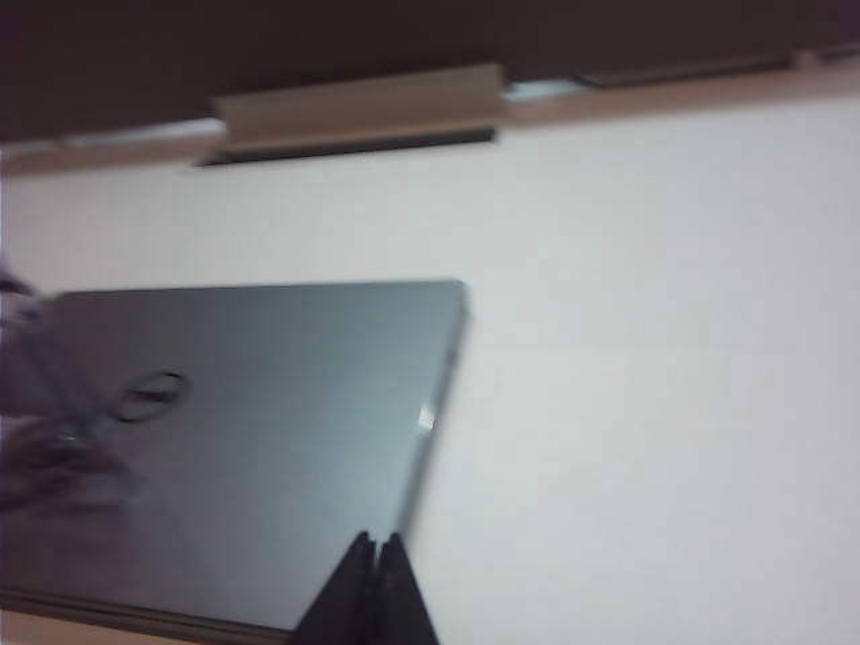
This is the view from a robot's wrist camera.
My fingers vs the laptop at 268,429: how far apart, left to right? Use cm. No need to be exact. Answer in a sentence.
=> The lateral offset of the laptop at 268,429 from the gripper fingertips is 8 centimetres to the left.
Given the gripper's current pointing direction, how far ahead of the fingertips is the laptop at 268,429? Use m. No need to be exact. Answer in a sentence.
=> The along-axis distance from the fingertips to the laptop at 268,429 works out to 0.17 metres.
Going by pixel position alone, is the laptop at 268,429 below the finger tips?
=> No.
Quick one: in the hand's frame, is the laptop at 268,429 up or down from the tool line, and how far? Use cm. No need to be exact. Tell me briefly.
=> You'd move 12 centimetres down.
